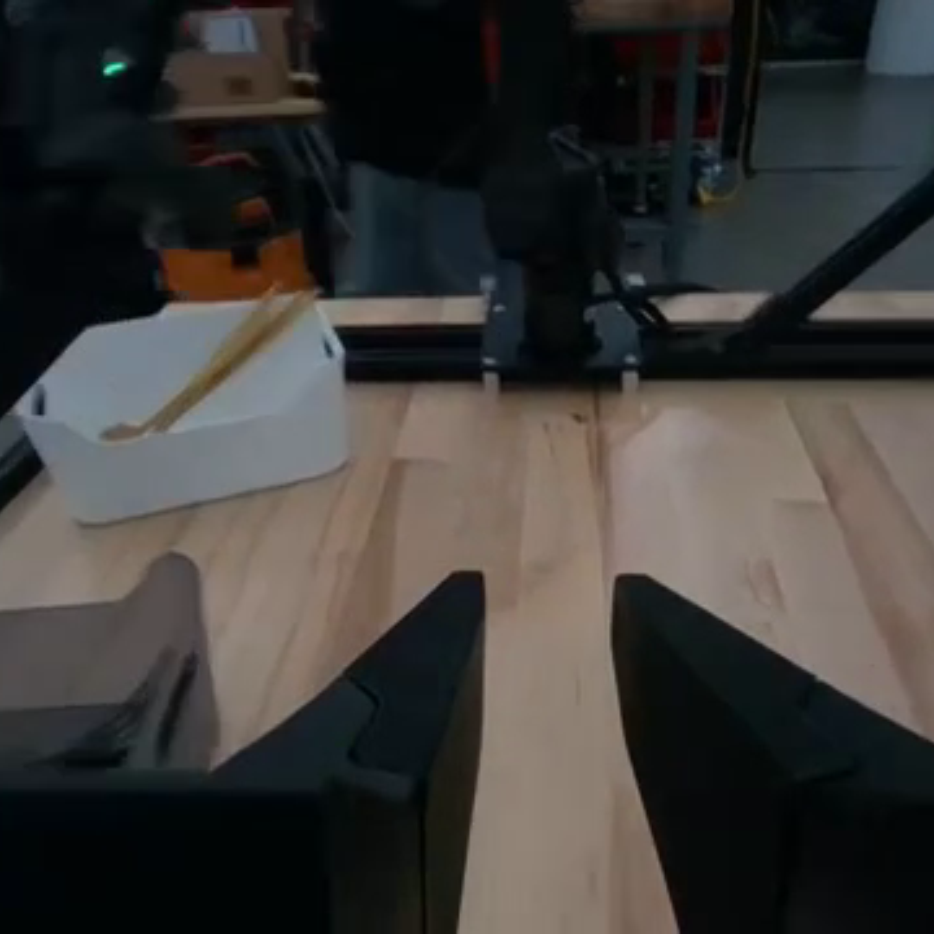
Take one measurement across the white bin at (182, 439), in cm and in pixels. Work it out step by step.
Actual size ≈ 18.6 cm
Edge pixels: (32, 438), (344, 370)
Size in the image = sqrt((344 - 32)^2 + (438 - 370)^2) = 319 px
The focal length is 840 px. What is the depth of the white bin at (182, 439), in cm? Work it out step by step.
Depth = focal length * actual size / size in the image = 840 * 18.6 / 319 = 49.0 cm
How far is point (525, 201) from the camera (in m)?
0.573
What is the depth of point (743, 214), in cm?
373.8
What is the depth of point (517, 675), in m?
0.400
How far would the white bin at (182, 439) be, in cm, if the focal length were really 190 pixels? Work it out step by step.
Depth = focal length * actual size / size in the image = 190 * 18.6 / 319 = 11.1 cm
